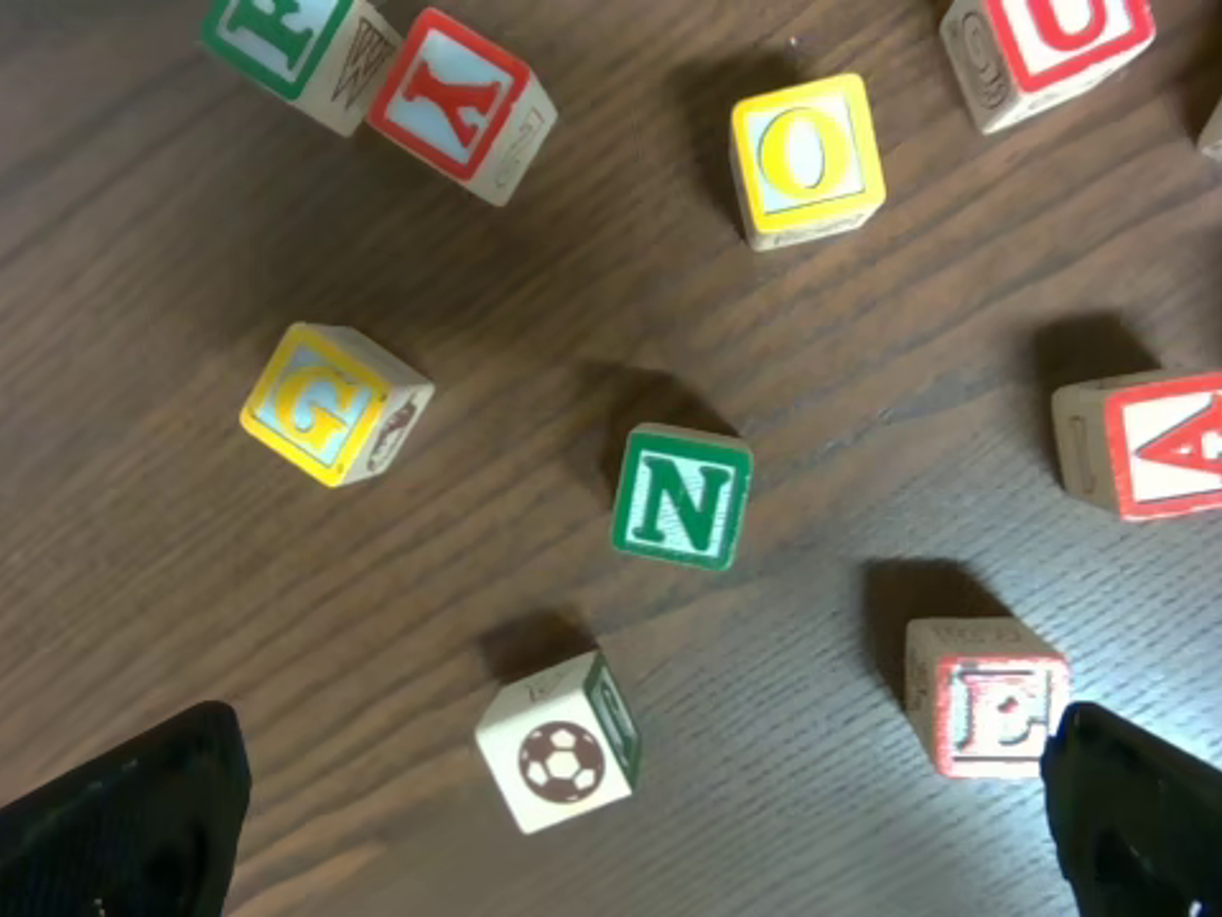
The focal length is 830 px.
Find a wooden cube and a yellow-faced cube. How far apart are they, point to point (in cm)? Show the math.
Wooden cube: pixel (1154, 429), depth ≈ 18.2 cm
Yellow-faced cube: pixel (810, 179), depth ≈ 18.2 cm
Offset in the image plane ≈ 9.4 cm
Depth offset = 18.2 - 18.2 = 0.0 cm
Straight-line distance = √(offset in the image plane² + depth offset²) = √(9.4² + 0.0²) = 9.4 cm
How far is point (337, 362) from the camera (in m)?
0.198
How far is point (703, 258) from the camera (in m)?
0.217
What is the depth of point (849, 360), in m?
0.216
